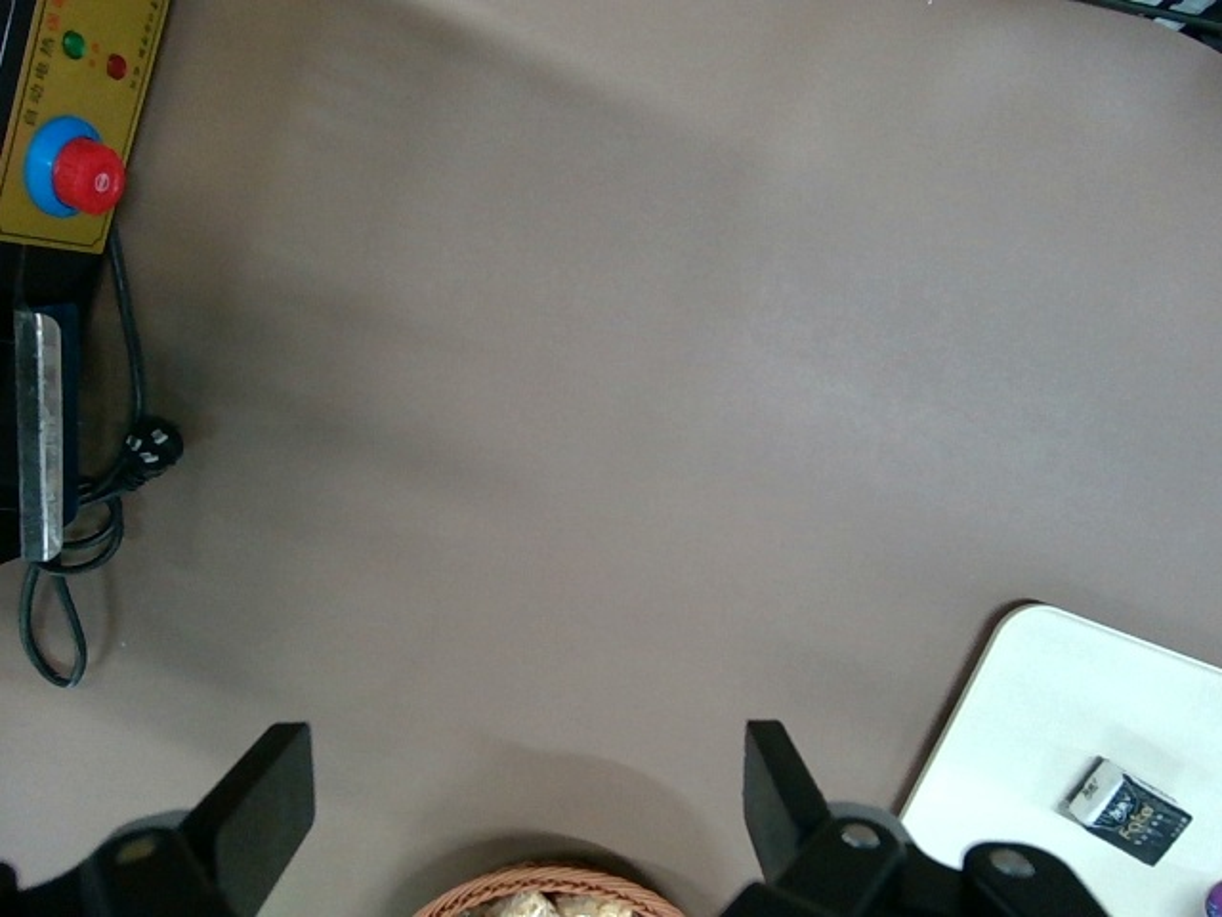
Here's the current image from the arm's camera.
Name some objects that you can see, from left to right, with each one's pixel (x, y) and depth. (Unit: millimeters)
black power cable: [151, 446]; 510 mm
wicker basket: [526, 877]; 539 mm
white tray: [1051, 690]; 535 mm

